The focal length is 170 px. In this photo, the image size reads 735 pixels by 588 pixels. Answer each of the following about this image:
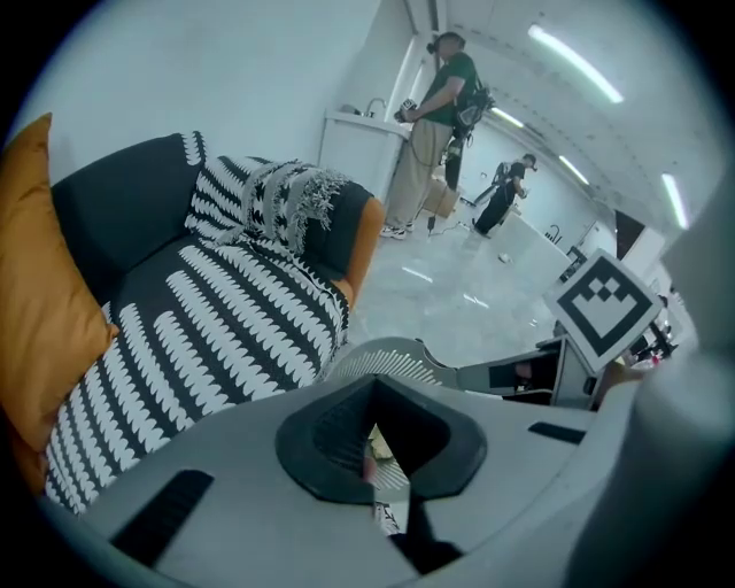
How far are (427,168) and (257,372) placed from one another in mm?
1410

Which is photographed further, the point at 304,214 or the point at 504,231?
the point at 504,231

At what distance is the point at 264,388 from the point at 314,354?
99 mm

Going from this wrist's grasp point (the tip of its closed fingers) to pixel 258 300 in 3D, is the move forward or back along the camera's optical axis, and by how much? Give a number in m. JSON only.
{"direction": "forward", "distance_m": 0.170}

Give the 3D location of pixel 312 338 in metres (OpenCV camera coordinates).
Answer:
(-0.100, 0.081, 0.290)

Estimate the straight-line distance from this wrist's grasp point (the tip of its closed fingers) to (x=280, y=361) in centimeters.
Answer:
20.3

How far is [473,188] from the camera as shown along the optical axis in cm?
417.0

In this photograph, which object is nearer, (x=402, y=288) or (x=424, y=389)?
(x=424, y=389)

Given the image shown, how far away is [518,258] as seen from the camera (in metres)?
1.973

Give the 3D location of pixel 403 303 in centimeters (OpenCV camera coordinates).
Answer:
(18.3, 6.4, 92.8)

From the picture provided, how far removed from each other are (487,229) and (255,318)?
10.732 feet

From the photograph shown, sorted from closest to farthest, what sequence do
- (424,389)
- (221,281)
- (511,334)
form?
(424,389), (221,281), (511,334)

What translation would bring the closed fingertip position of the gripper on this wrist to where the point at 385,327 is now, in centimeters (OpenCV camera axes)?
(6.3, 11.4, 68.1)

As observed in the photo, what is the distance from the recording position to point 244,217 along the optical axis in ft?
1.186

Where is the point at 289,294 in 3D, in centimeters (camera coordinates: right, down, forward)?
(-15.3, 0.5, 31.3)

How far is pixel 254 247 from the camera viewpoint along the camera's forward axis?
345 millimetres

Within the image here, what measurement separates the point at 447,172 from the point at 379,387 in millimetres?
1468

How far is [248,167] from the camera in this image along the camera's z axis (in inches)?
12.36

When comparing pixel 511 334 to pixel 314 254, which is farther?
pixel 511 334

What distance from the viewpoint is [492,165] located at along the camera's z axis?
3.584 metres

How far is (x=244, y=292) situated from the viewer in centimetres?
27.7

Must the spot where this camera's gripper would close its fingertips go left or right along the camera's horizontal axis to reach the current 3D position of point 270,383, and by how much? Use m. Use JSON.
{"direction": "left", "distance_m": 0.154}

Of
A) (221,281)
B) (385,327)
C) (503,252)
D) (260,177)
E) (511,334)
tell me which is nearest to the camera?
(221,281)

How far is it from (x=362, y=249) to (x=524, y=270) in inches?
107.40

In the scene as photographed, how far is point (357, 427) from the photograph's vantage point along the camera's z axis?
0.273 ft

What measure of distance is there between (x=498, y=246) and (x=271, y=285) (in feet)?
10.451

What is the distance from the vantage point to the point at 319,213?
1.028 feet
